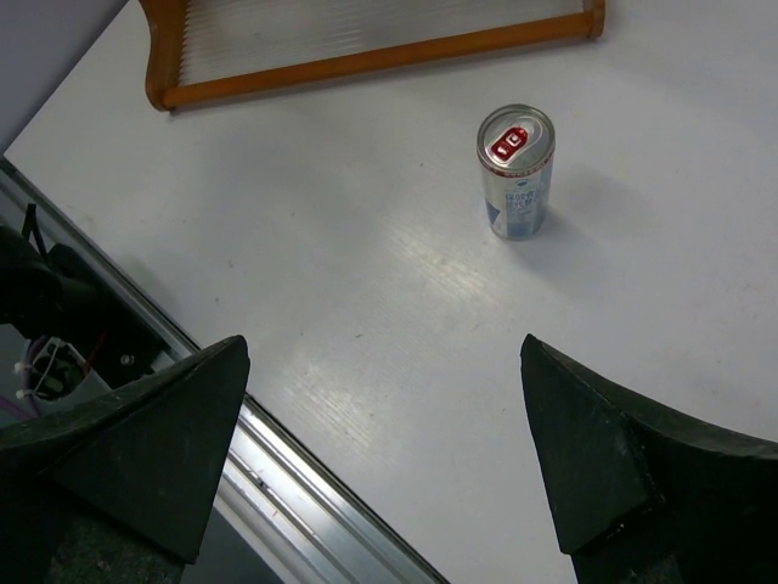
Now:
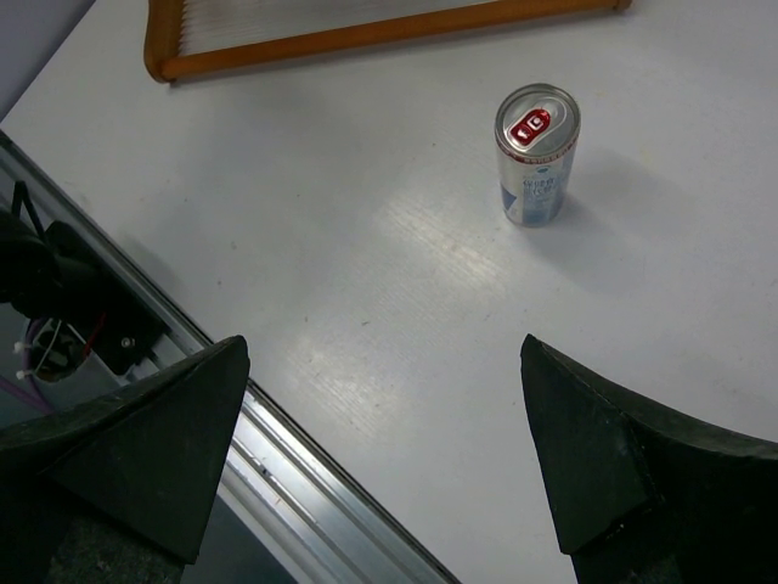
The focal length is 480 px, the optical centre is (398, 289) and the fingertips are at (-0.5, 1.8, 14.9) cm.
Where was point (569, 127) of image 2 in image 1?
[545, 143]
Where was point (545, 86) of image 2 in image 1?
[521, 107]
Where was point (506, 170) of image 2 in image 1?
[489, 186]
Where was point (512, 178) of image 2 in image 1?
[495, 192]
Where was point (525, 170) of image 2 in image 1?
[506, 184]
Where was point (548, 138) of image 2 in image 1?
[526, 153]
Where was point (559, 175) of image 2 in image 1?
[538, 189]
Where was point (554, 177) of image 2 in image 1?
[534, 190]
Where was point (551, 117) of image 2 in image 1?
[528, 134]
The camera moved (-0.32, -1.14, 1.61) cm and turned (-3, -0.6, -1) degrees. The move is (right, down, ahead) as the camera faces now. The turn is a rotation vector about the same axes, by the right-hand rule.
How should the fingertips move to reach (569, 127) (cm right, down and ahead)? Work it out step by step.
Same point in image 1: (545, 143)
Lens distortion: small, but the shift is too small to rely on once the turn is undone
Depth by eye ≈ 29.0 cm
Right of the camera = (x − centre x) × depth / focal length = (569 − 398) × 29.0 / 480 = 10.3 cm
Down from the camera = (y − centre y) × depth / focal length = (127 − 289) × 29.0 / 480 = -9.8 cm
Offset = (right, down, depth) − fingertips = (10.3, -9.8, 29.0) − (-0.5, 1.8, 14.9) = (10.8, -11.6, 14.1) cm
Between the fingers? no
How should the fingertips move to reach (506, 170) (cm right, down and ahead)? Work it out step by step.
Same point in image 1: (489, 186)
Lens distortion: small
With the camera's turn undone = (489, 186) rotated by (3, 0.6, 1) degrees = (497, 161)
Disparity in x = 497 − 506 = -9 px, too small to triangulate
Depth by eye ≈ 32.7 cm
Right of the camera = (x − centre x) × depth / focal length = (506 − 398) × 32.7 / 480 = 7.4 cm
Down from the camera = (y − centre y) × depth / focal length = (170 − 289) × 32.7 / 480 = -8.1 cm
Offset = (right, down, depth) − fingertips = (7.4, -8.1, 32.7) − (-0.5, 1.8, 14.9) = (7.9, -9.9, 17.8) cm
Between the fingers? no
